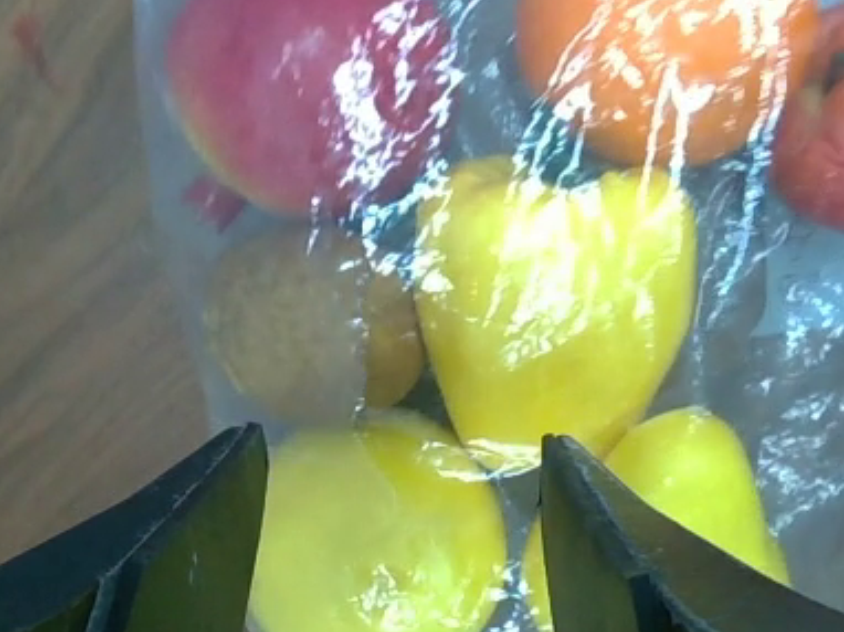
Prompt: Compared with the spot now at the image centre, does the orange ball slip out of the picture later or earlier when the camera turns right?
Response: later

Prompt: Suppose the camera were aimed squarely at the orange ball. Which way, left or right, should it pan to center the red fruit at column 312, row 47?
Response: left

